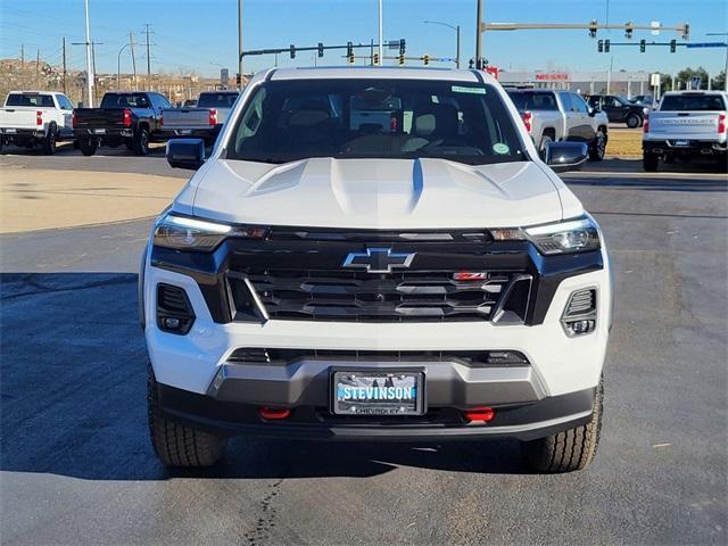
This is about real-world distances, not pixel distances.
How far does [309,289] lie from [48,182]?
693 inches

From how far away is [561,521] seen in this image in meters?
3.81

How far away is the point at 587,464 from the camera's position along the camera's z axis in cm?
432

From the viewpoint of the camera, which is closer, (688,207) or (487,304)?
(487,304)

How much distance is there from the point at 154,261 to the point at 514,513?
184 centimetres

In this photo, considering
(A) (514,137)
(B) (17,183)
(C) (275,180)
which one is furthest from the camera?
(B) (17,183)

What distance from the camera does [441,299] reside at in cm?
358

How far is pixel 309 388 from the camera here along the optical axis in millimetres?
3467

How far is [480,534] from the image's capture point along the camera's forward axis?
146 inches

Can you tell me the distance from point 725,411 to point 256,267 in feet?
10.0

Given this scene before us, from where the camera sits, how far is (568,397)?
3656 millimetres

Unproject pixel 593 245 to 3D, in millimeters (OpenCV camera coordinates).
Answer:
(942, -115, 3754)

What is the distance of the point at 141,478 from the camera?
4199mm

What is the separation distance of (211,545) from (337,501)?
633 mm

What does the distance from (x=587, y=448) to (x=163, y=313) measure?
196 cm

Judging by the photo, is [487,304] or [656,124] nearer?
[487,304]

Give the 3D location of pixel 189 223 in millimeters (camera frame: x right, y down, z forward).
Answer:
(-715, -203, 3740)

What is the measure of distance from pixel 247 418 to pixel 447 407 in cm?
79

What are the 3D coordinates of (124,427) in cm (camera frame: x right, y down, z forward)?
(-127, 82, 486)

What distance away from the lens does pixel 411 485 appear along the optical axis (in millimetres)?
4172

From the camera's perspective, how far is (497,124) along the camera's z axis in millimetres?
5230

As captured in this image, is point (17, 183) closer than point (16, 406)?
No

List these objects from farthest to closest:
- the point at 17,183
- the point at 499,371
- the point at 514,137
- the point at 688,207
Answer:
the point at 17,183
the point at 688,207
the point at 514,137
the point at 499,371
